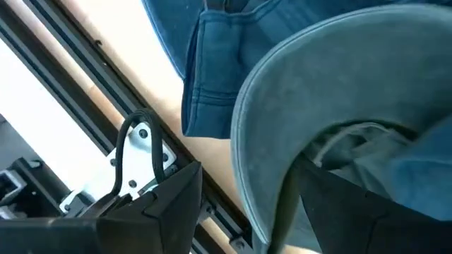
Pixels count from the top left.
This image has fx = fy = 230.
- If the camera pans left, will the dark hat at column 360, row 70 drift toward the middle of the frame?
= no
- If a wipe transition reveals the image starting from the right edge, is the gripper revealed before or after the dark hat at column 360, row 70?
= after
